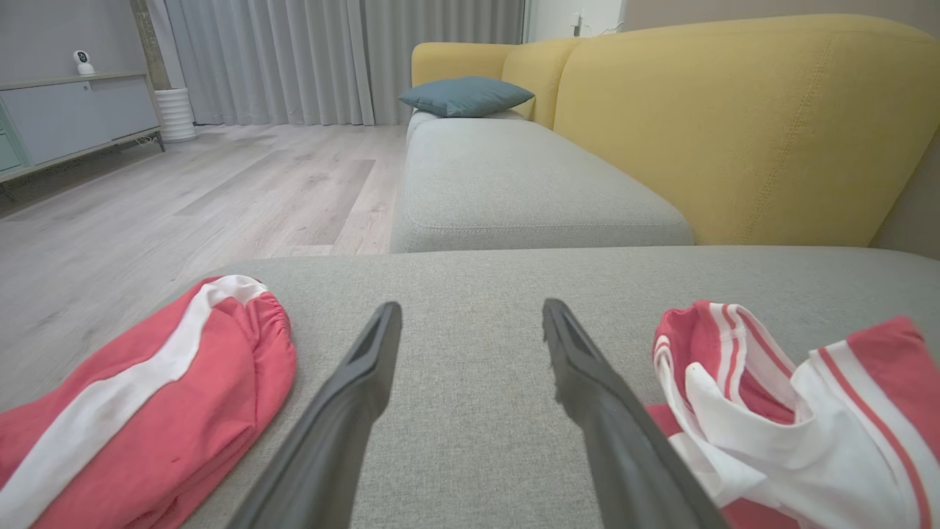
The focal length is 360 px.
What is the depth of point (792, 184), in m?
0.562
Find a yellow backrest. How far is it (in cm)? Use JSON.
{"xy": [765, 116], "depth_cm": 55.8}
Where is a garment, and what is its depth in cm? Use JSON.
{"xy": [125, 445], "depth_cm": 16.5}
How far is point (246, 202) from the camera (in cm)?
160.1
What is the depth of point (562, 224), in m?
0.622
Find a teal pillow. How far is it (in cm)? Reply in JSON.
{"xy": [471, 96], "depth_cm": 156.4}
